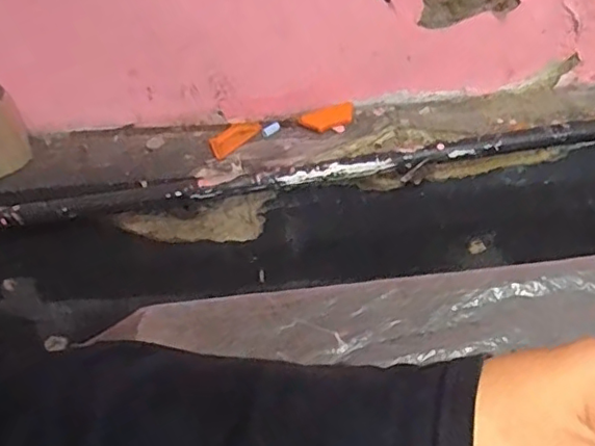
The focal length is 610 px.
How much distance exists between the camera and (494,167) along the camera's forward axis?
74.2 cm

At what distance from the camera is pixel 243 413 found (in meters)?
0.258

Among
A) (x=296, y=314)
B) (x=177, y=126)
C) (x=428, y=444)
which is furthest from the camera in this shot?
(x=177, y=126)

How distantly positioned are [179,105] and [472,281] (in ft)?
1.714

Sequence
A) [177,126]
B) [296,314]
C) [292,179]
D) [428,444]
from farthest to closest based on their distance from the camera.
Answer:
[177,126]
[292,179]
[296,314]
[428,444]

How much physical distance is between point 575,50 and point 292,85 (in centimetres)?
35.6

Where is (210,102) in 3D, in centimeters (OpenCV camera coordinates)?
(-11.1, -15.6, 81.3)

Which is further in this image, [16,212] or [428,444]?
[16,212]

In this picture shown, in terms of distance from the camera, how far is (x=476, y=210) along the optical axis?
77.8 cm

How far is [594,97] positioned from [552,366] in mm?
670

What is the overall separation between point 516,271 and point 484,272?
0.072 ft

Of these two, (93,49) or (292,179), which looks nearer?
(292,179)

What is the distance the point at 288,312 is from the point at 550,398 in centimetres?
22.8

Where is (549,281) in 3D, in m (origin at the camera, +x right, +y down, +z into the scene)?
(0.171, 0.039, 0.403)

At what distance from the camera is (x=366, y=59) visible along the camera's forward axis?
761 mm

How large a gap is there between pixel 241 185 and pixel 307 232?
0.403ft

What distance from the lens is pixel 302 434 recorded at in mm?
240

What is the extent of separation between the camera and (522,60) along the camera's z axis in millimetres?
759

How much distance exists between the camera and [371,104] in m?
0.798

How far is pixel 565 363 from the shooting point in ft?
0.727

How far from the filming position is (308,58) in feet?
2.509

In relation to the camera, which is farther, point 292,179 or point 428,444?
point 292,179

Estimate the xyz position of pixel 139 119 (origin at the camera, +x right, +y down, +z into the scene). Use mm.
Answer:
(-208, -138, 842)
